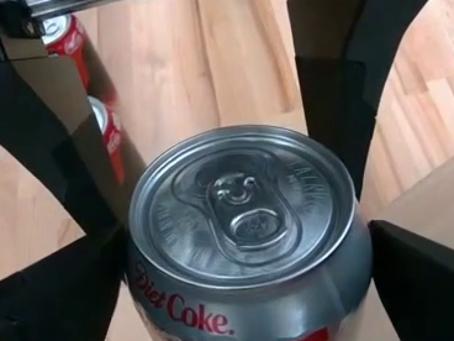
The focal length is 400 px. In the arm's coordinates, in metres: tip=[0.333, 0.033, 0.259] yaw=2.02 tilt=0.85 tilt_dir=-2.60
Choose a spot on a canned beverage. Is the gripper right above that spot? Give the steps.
Canned beverage: pixel (249, 246)
Where the gripper would land: (250, 235)
Gap right in the picture ≈ 0.000 m
Gap up in the picture ≈ -0.009 m
Picture right, in the arm's axes = (cos(yaw), sin(yaw)) = (cos(2.02), sin(2.02)) = (-0.434, 0.901)
Picture up, in the arm's axes = (-sin(yaw), cos(yaw)) = (-0.901, -0.434)
Move = gap right · picture right + gap up · picture up = 0.000 · (-0.434, 0.901) + (-0.009) · (-0.901, -0.434) = (0.008, 0.004) m
Goal = tip + move = (0.333, 0.033) + (0.008, 0.004) = (0.341, 0.037) m
Distance to move = √(0.008² + 0.004²) = 0.009 m
Lined up (within 0.02 m)? 0.009 < 0.02, so yes
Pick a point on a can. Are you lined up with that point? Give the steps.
Can: pixel (112, 127)
Where the gripper would land: (250, 235)
Gap right in the picture ≈ -0.107 m
Gap up in the picture ≈ 0.144 m
Picture right, in the arm's axes = (cos(yaw), sin(yaw)) = (cos(2.02), sin(2.02)) = (-0.434, 0.901)
Picture up, in the arm's axes = (-sin(yaw), cos(yaw)) = (-0.901, -0.434)
Move = gap right · picture right + gap up · picture up = -0.107 · (-0.434, 0.901) + 0.144 · (-0.901, -0.434) = (-0.083, -0.159) m
Goal = tip + move = (0.333, 0.033) + (-0.083, -0.159) = (0.250, -0.126) m
Distance to move = √((-0.083)² + (-0.159)²) = 0.179 m
Lined up (within 0.02 m)? 0.179 ≥ 0.02, so no
